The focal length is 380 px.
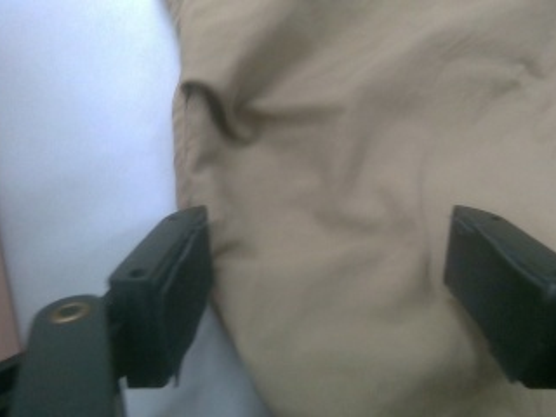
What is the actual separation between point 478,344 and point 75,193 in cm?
13.0

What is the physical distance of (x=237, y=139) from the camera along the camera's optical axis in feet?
0.38

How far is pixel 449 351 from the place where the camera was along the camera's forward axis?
0.289 ft

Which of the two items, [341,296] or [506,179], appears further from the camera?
[506,179]

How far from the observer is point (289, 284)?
9.5 centimetres

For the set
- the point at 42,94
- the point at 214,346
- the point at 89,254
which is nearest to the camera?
the point at 214,346

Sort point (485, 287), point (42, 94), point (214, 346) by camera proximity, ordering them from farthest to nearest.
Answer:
1. point (42, 94)
2. point (214, 346)
3. point (485, 287)

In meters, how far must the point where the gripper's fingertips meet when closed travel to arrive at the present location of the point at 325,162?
0.02

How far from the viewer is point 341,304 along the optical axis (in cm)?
9.3

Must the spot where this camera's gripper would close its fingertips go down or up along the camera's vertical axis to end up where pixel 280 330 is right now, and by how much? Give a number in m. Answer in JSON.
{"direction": "down", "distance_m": 0.022}

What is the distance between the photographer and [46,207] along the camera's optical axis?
127 mm

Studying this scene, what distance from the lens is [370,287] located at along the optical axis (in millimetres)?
95

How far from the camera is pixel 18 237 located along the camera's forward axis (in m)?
0.12

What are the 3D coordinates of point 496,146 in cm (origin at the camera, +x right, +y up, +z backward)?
(8.0, 2.3, -13.5)

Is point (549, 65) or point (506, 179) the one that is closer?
point (506, 179)

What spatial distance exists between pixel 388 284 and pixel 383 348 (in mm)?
16

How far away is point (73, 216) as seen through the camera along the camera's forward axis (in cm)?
12.6

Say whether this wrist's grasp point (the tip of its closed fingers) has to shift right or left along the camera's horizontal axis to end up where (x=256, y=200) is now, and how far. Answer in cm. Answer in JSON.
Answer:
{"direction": "left", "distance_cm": 1.9}

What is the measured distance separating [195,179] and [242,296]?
0.109 ft

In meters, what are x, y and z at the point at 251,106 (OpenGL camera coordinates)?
(-0.008, 0.031, -0.114)

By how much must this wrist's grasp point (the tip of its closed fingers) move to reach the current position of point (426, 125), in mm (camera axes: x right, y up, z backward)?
(41, 38, -22)

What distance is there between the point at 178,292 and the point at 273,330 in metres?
0.03

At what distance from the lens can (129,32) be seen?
0.16m

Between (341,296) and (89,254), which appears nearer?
(341,296)

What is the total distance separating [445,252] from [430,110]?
0.06 m

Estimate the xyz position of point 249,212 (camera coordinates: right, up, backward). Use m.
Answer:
(-0.008, -0.001, -0.105)
